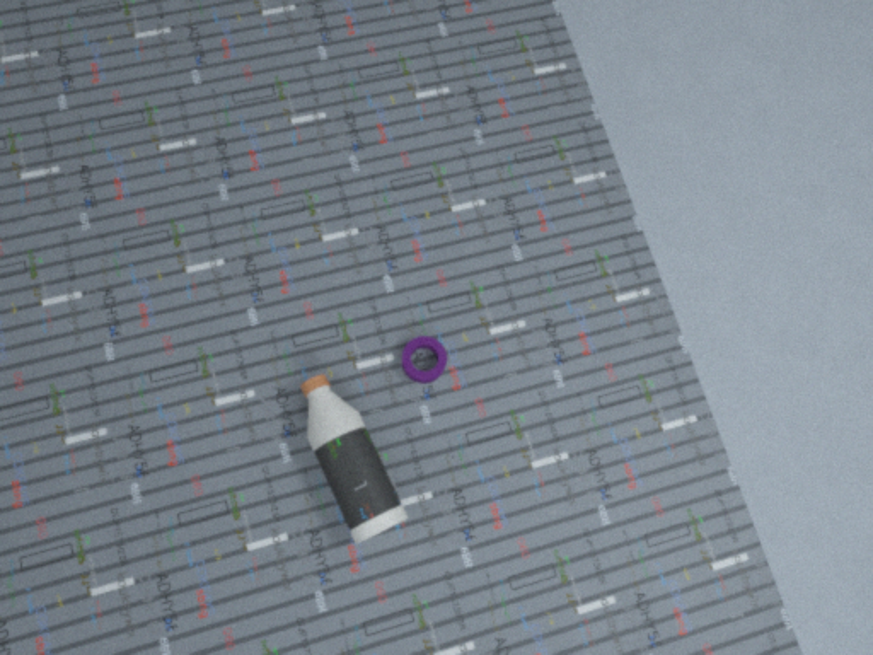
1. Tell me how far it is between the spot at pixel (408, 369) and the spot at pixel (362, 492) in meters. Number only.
0.156
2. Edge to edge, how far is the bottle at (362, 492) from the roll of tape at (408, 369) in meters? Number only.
0.074
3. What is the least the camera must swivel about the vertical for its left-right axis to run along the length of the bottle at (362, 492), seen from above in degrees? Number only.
64
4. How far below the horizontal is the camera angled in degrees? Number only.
73
